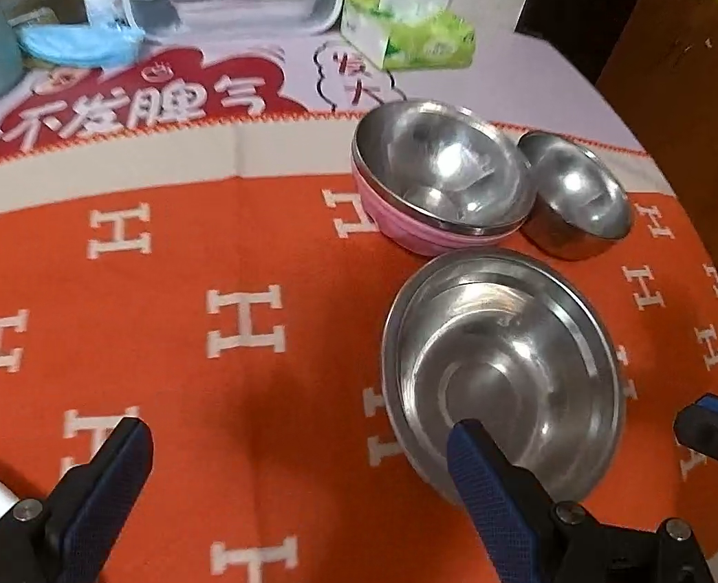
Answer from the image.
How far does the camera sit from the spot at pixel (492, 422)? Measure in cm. 24.0 centimetres.
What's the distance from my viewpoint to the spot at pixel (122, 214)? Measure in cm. I'd estimate 26.7 centimetres.
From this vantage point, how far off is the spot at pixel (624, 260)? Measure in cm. I'd say 34.2 centimetres.
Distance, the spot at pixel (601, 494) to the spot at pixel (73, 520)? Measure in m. Around 0.293 metres, point to point.
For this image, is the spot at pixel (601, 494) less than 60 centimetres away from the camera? Yes
